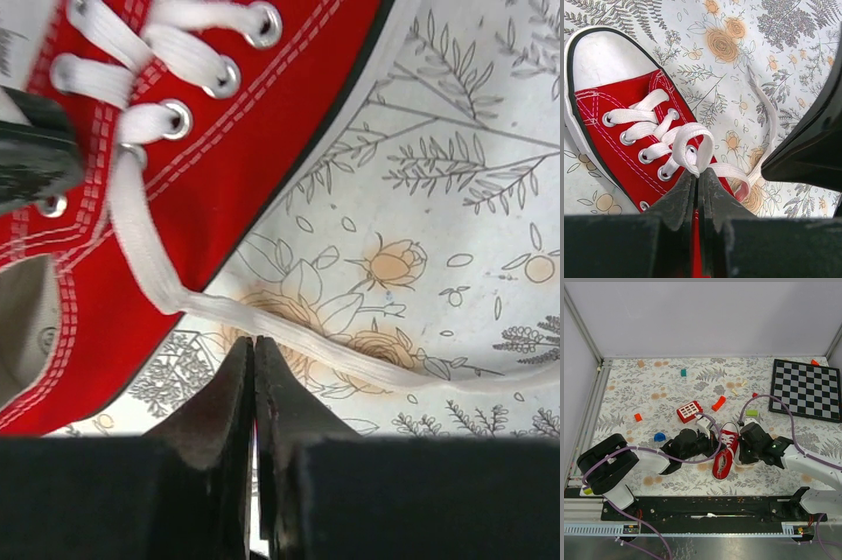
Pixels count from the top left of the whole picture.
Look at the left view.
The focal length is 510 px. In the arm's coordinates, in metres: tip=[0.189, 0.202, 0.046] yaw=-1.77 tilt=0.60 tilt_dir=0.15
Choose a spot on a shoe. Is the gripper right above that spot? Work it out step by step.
Shoe: pixel (225, 152)
Where the gripper would land: (283, 296)
Error right in the picture ≈ -0.008 m
Error up in the picture ≈ 0.056 m
Picture right, in the arm's axes = (cos(yaw), sin(yaw)) = (cos(-1.77), sin(-1.77)) = (-0.198, -0.980)
Picture up, in the arm's axes = (-sin(yaw), cos(yaw)) = (0.980, -0.198)
Move = error right · picture right + error up · picture up = -0.008 · (-0.198, -0.980) + 0.056 · (0.980, -0.198) = (0.056, -0.003) m
Target = tip + move = (0.189, 0.202) + (0.056, -0.003) = (0.245, 0.199) m
Distance to move = √(0.056² + (-0.003)²) = 0.056 m
Lined up (within 0.02 m)? 0.056 ≥ 0.02, so no
